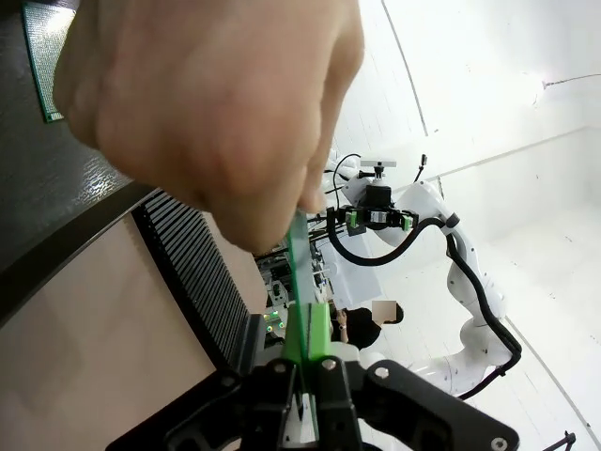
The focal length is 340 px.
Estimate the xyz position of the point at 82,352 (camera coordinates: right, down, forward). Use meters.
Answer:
(-0.194, 0.109, 0.245)

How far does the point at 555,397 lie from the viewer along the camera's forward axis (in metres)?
2.213

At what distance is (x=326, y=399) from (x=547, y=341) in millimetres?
3868

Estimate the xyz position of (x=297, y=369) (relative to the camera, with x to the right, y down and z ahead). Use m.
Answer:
(-0.001, 0.047, 0.108)

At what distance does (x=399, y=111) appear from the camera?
384.7 centimetres

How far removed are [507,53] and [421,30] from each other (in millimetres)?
1256

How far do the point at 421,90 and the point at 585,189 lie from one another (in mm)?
3349

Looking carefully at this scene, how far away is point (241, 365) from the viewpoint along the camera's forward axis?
0.524 metres

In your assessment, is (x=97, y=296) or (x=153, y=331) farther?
(x=153, y=331)

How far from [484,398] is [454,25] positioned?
13.723 ft

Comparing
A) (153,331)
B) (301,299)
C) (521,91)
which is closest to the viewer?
(301,299)

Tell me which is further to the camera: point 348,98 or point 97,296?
point 348,98

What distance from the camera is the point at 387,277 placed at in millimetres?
4735

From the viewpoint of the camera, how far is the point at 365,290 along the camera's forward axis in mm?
2587

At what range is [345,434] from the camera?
76mm

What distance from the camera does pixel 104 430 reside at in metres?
0.229

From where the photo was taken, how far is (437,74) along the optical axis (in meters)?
3.651

